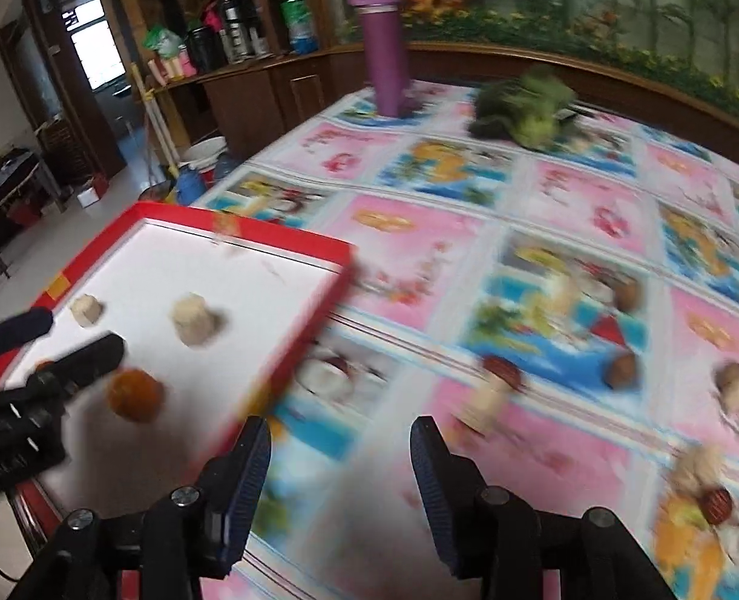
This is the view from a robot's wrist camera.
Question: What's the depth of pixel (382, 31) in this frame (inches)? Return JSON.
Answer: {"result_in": 15.8}

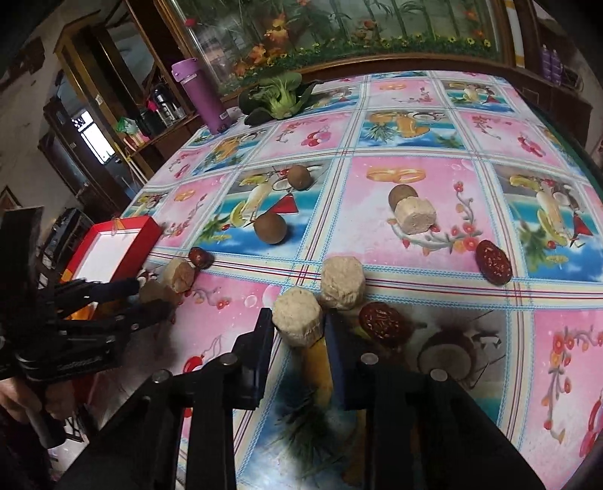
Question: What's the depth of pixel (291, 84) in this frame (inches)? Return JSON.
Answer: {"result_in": 13.1}

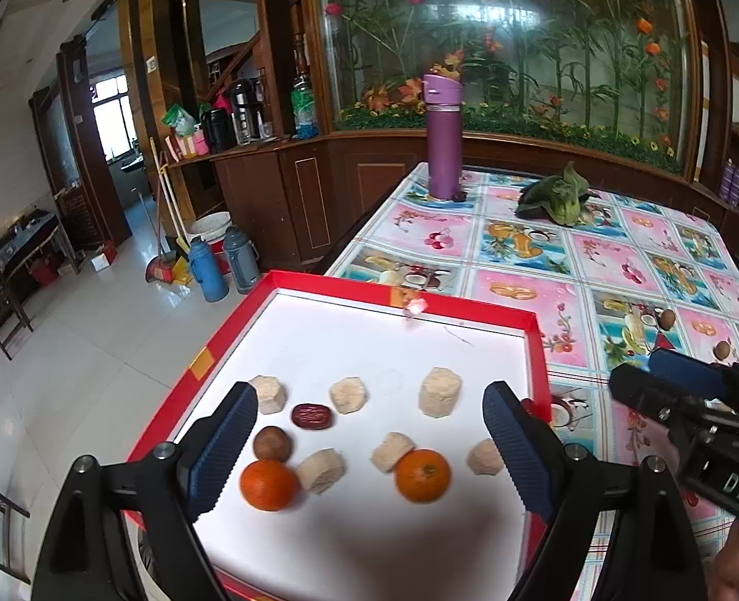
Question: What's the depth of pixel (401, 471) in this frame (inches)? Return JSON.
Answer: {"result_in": 6.3}

